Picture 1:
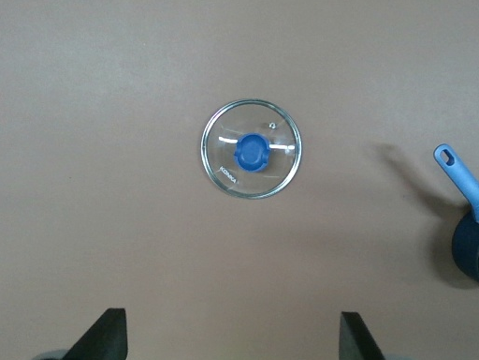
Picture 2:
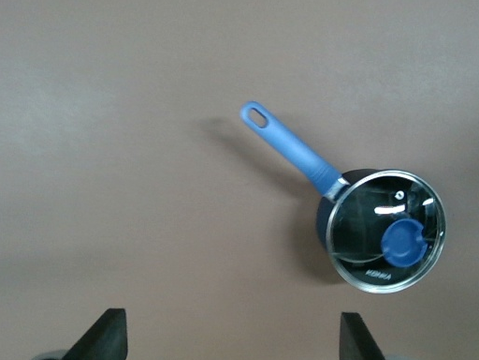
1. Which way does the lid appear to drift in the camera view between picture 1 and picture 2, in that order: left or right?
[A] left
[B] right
B
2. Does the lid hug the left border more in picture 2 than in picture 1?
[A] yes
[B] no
B
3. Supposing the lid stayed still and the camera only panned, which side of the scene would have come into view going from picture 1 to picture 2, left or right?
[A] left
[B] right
A
